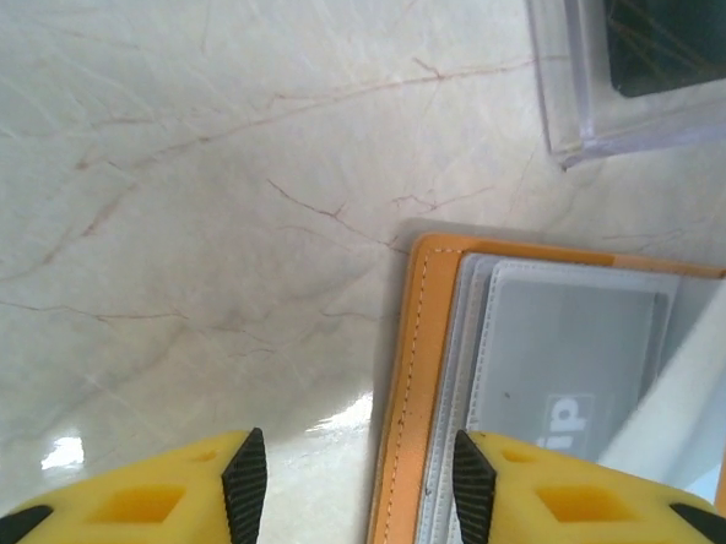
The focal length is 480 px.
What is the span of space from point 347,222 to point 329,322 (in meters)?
0.023

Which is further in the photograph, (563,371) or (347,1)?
(563,371)

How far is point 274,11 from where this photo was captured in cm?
9.5

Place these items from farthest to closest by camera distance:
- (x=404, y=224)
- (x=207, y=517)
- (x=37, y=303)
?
(x=404, y=224), (x=37, y=303), (x=207, y=517)

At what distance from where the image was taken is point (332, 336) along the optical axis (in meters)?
0.110

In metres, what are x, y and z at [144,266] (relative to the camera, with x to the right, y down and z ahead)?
(-0.043, -0.001, 0.094)

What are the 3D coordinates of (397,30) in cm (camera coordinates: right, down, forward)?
(0.8, -5.2, 10.4)

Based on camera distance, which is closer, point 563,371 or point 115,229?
point 115,229

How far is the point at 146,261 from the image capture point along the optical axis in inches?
3.71

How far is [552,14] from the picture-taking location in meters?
0.116

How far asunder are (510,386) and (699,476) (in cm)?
8.5

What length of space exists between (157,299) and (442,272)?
6.2 cm

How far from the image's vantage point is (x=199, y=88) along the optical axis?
0.093 m

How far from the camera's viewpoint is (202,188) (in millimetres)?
96

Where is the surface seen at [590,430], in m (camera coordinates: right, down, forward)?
(0.061, 0.043, 0.129)

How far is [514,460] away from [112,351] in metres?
0.078

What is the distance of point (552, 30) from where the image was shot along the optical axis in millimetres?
117

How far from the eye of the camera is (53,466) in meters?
0.094

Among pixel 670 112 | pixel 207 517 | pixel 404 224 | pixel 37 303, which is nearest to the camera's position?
pixel 207 517

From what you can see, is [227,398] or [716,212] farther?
[716,212]

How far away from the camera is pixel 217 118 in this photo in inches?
3.73

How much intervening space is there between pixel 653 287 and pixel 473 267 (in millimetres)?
57

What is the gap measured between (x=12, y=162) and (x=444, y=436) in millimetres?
108
